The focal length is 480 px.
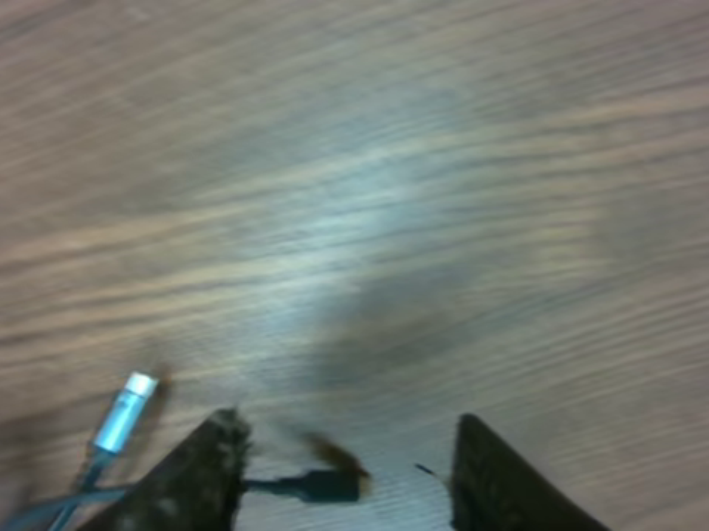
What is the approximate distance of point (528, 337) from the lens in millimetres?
193

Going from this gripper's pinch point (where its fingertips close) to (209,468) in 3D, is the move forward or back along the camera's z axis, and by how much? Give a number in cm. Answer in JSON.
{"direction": "back", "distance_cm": 2.4}

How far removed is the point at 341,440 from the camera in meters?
0.195

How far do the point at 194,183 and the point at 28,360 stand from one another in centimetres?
10.3

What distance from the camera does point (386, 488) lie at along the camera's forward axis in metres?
0.194

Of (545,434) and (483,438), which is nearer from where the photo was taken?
(483,438)

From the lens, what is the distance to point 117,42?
0.672ft

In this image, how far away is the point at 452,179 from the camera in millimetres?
197

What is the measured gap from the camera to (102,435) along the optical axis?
19.4cm

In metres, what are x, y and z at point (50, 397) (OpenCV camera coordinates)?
(-0.128, 0.056, 0.200)

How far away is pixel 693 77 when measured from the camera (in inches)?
7.65

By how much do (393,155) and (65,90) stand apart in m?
0.144

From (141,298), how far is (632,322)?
20.2cm

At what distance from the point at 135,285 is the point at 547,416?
0.178 m

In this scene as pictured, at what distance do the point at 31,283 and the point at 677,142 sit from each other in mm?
276

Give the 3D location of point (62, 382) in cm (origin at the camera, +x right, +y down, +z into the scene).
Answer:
(-12.3, 4.9, 20.0)

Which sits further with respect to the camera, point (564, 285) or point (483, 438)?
point (564, 285)

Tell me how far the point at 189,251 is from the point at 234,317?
0.034m

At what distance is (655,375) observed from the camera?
19.1 centimetres

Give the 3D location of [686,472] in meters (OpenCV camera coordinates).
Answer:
(0.132, 0.083, 0.189)

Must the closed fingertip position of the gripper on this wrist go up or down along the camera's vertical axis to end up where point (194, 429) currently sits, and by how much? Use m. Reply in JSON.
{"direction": "down", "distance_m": 0.034}

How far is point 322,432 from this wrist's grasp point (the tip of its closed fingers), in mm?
107

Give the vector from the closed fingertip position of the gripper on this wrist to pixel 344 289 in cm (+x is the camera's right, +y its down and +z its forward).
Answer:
(-0.4, -2.4, 10.2)

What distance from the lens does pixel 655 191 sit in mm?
193

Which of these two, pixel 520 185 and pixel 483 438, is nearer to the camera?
pixel 483 438
